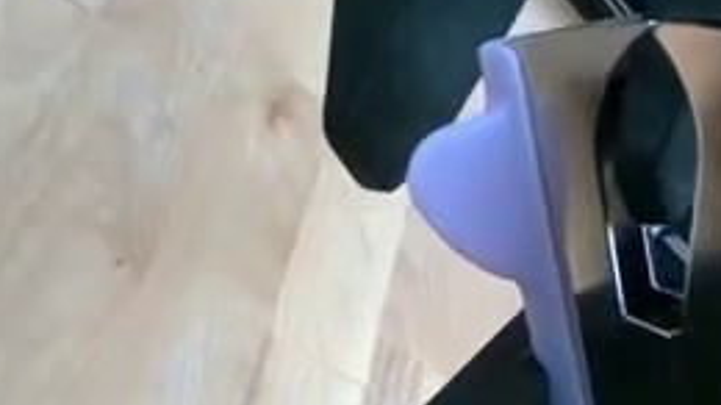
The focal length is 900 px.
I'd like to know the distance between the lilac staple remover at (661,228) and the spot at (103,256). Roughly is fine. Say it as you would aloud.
two hundred twenty millimetres

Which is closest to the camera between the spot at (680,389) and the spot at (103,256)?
the spot at (680,389)

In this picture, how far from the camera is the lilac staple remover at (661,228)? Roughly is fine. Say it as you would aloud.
seventy-nine millimetres

